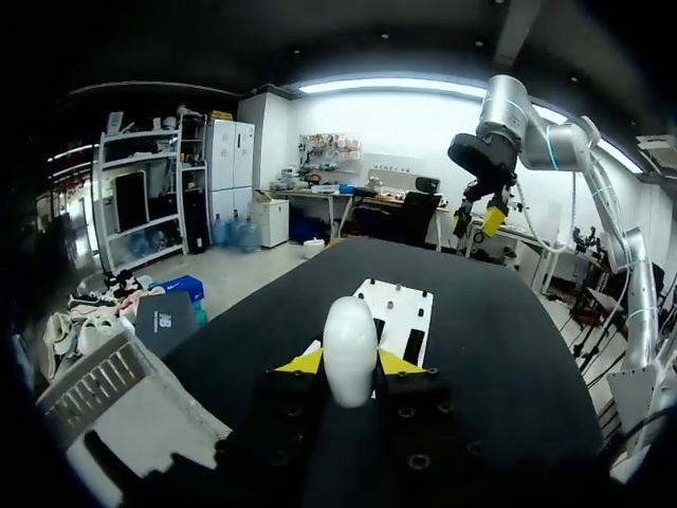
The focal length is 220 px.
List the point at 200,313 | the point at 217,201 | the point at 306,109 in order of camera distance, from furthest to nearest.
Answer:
the point at 306,109
the point at 217,201
the point at 200,313

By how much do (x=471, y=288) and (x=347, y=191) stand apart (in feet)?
8.318

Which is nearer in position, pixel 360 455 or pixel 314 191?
pixel 360 455

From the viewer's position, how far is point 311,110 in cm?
313.3

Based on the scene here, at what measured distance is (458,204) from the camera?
109.76 inches

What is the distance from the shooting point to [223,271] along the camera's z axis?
2127mm

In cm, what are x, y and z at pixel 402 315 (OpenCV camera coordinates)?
(8.9, 9.1, 39.7)

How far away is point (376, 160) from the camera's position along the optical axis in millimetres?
3026

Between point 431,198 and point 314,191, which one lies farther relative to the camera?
point 314,191

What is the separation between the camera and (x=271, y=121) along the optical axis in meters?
2.998

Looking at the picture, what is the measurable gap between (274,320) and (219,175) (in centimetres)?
314.5

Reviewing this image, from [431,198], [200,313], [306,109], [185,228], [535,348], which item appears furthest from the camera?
[306,109]

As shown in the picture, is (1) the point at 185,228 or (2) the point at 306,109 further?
(2) the point at 306,109

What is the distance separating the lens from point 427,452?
0.039m

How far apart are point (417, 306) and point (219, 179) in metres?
3.253

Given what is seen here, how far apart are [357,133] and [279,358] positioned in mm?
3487

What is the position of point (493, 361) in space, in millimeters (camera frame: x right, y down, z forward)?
(230, 157, 292)

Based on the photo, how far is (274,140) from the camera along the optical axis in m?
3.211

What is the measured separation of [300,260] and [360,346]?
2547 mm

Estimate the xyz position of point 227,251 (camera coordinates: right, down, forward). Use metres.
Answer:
(-1.691, -0.202, 2.656)

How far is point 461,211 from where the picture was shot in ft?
1.162

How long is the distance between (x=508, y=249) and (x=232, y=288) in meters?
3.442

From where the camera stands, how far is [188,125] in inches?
81.61
